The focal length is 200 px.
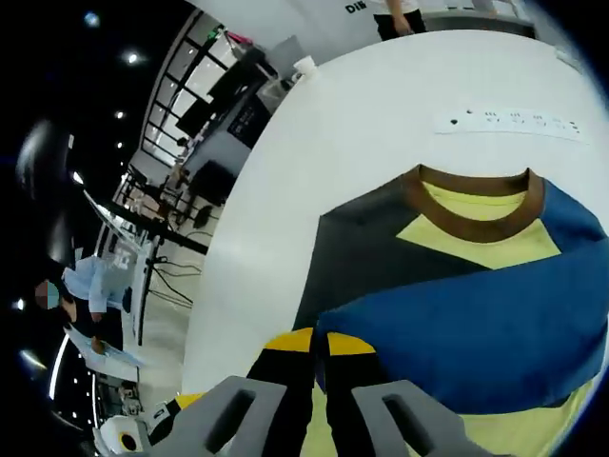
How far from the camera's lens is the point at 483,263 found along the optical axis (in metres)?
0.117

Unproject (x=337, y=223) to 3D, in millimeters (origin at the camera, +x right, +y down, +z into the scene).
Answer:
(23, -16, 217)

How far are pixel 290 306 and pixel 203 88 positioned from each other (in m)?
4.207

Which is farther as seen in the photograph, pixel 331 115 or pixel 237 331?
pixel 331 115

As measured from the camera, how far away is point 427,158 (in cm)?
18.8

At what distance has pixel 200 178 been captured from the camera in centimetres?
207.7

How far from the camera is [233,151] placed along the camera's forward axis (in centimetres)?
179.3

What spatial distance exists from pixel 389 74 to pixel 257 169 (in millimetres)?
368

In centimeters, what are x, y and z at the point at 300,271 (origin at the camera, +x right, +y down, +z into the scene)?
(-1.9, 3.9, 23.3)

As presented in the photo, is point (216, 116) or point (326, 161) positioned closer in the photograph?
point (326, 161)

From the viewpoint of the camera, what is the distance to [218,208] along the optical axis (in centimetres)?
251.9

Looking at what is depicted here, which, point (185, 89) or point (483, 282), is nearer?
point (483, 282)

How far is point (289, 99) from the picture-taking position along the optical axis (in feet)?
1.809

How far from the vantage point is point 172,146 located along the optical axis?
157.44 inches

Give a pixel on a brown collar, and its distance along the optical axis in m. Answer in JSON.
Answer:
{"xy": [473, 228], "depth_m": 0.129}

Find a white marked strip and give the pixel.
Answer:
[509, 124]

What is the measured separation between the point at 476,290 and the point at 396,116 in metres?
0.255

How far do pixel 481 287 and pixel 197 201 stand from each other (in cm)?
403.3

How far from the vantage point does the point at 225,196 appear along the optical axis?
7.816ft
